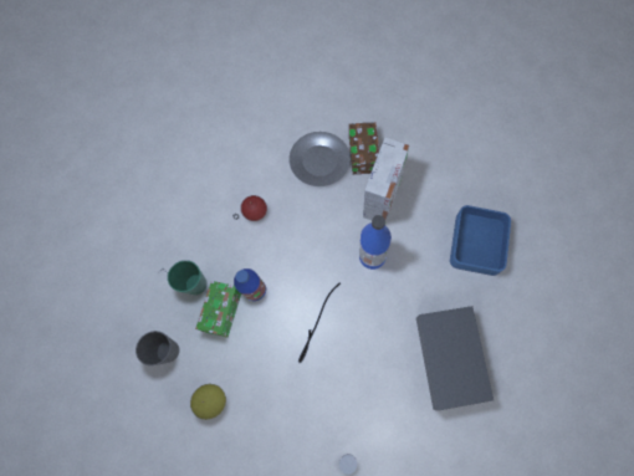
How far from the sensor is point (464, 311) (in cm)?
124.0

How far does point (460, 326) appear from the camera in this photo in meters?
1.230

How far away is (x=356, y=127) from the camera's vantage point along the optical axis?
1.413 meters

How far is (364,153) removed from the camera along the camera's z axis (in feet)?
4.550

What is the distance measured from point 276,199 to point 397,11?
2.530 feet

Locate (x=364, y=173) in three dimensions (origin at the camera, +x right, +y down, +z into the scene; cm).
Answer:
(14.5, -19.1, 144.0)

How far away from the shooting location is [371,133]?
55.29 inches

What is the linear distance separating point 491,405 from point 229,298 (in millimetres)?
729

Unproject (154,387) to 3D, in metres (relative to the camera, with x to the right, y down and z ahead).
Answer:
(-0.402, 0.377, 1.309)

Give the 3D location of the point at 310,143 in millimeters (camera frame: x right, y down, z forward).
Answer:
(-15, -282, 1477)

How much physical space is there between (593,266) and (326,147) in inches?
33.50

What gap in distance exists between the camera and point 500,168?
142.4 cm

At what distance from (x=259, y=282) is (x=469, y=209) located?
61.2 centimetres

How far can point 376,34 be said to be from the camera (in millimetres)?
1591

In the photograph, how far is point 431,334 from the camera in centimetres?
122.9

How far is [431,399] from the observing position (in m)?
1.232
